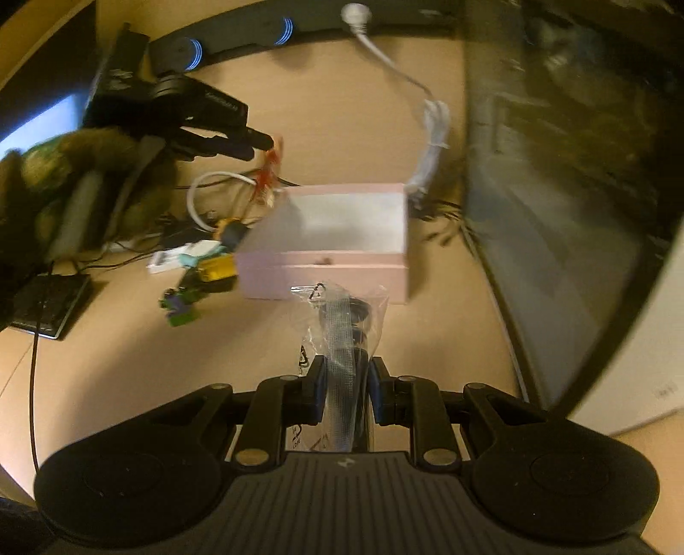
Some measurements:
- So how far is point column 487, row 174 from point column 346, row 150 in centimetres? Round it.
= 24
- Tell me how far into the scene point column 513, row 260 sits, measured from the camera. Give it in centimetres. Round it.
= 28
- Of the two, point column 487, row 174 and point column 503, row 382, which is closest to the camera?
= point column 503, row 382
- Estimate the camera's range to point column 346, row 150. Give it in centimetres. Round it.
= 49
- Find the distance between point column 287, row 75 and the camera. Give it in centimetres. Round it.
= 41
